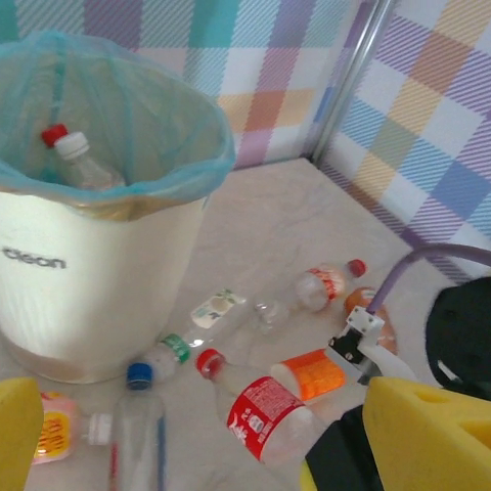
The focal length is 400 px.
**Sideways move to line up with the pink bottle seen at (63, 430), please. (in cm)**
Roughly 13.2 centimeters to the left for the pink bottle seen at (63, 430).

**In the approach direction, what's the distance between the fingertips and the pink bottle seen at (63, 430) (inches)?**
Approximately 7.9 inches.

